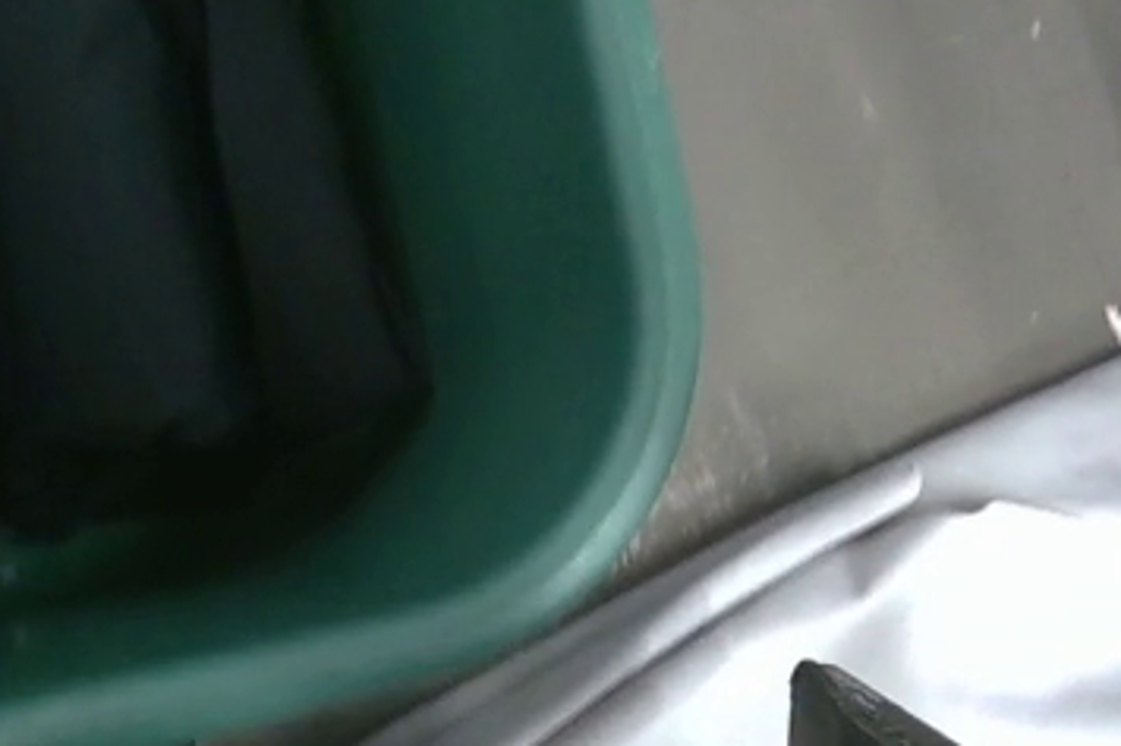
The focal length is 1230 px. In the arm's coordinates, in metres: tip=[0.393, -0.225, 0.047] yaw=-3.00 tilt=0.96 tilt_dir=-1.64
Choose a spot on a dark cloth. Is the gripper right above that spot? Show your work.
Dark cloth: pixel (168, 325)
Spot straight below the gripper: (427, 684)
Offset right in the picture ≈ -0.038 m
Offset up in the picture ≈ 0.040 m
Picture right, in the arm's axes = (cos(yaw), sin(yaw)) = (cos(-3.00), sin(-3.00)) = (-0.990, -0.141)
Picture up, in the arm's axes = (-sin(yaw), cos(yaw)) = (0.141, -0.990)
Move = offset right * picture right + offset up * picture up = -0.038 * (-0.990, -0.141) + 0.040 * (0.141, -0.990) = (0.043, -0.034) m
Goal = tip + move = (0.393, -0.225) + (0.043, -0.034) = (0.436, -0.259) m
Length of the move = sqrt(0.043^2 + (-0.034)^2) = 0.055 m
Lined up (within 0.02 m)? 0.055 >= 0.02, so no
